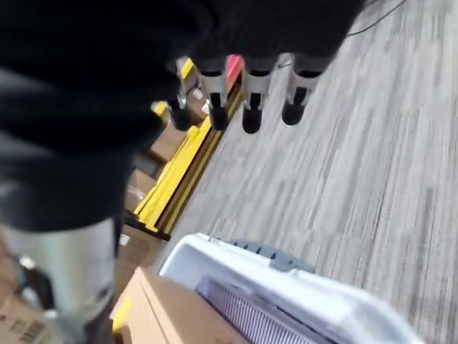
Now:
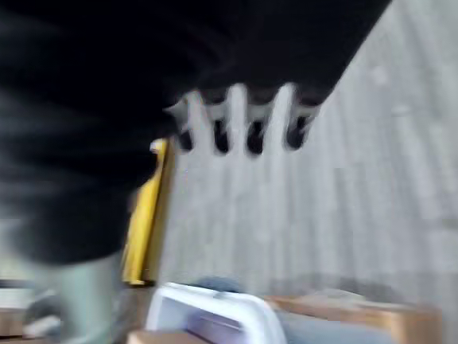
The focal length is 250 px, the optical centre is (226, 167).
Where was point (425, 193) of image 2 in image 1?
out of view
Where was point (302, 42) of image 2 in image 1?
on the gripper
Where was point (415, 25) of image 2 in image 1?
out of view
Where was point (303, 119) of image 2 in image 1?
on the gripper
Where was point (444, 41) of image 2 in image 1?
out of view
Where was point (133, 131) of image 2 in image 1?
on the gripper
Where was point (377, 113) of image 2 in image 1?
out of view
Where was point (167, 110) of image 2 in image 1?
on the gripper
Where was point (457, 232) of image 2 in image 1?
out of view
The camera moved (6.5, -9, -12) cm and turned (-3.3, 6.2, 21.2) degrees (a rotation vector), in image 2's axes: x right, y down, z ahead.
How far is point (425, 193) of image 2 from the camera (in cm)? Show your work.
In image 1: out of view, so can't triangulate
Depth by eye ≈ 59.8 cm
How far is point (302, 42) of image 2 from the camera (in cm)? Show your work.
In image 1: it moves with the camera, so can't triangulate
Depth by eye ≈ 7.2 cm
